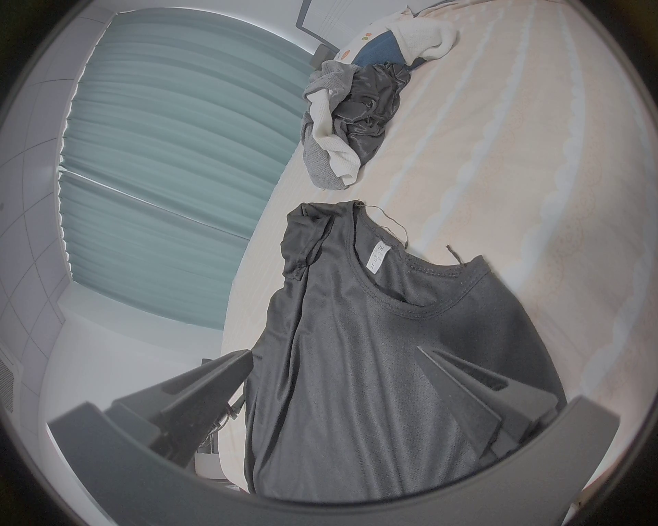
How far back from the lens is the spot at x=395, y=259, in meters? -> 0.158 m, roughly.
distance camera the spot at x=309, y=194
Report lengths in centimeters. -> Looks like 42.9 cm.
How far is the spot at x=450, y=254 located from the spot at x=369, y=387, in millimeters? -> That's roughly 127 mm.
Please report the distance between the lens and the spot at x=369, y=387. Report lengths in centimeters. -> 13.0 cm.
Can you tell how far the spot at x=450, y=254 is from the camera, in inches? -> Estimated at 4.7 in.
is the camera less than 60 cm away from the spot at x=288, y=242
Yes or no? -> Yes
